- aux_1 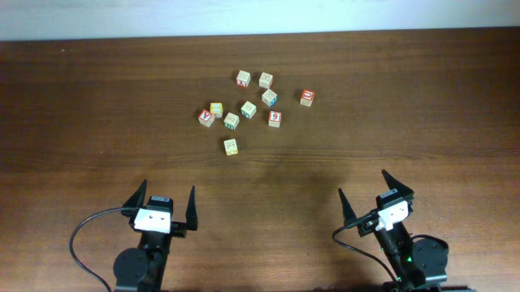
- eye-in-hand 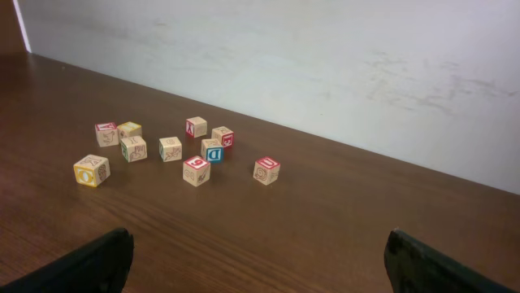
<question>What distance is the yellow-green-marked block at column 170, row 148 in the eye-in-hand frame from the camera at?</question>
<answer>43.2 centimetres</answer>
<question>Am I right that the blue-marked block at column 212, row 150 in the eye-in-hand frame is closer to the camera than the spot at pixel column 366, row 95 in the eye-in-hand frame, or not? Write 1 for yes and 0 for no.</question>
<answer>1</answer>
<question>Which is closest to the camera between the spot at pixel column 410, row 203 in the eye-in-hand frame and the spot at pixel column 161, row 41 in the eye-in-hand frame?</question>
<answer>the spot at pixel column 410, row 203 in the eye-in-hand frame</answer>
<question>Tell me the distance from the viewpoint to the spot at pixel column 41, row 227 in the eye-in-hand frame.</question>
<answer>29.0 centimetres</answer>
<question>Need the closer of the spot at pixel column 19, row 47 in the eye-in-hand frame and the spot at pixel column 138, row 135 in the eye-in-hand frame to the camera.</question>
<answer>the spot at pixel column 138, row 135 in the eye-in-hand frame</answer>
